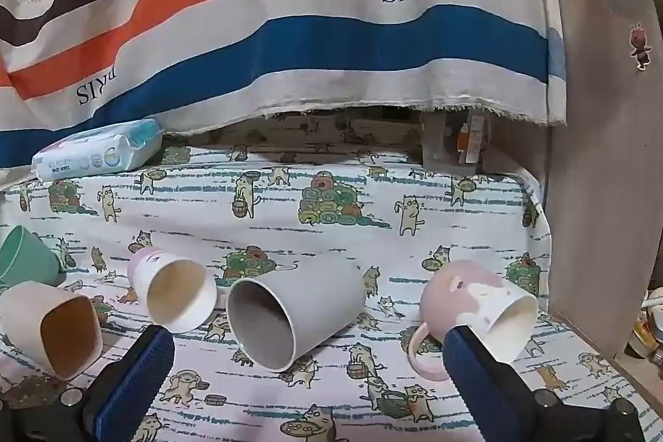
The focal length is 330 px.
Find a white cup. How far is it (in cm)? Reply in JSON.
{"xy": [295, 309], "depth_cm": 23.5}
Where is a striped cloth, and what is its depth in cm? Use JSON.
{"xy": [204, 2], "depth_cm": 33.9}
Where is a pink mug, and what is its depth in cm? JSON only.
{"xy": [463, 295], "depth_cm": 24.7}
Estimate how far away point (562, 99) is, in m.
0.281
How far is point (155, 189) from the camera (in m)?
0.379
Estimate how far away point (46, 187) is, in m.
0.383
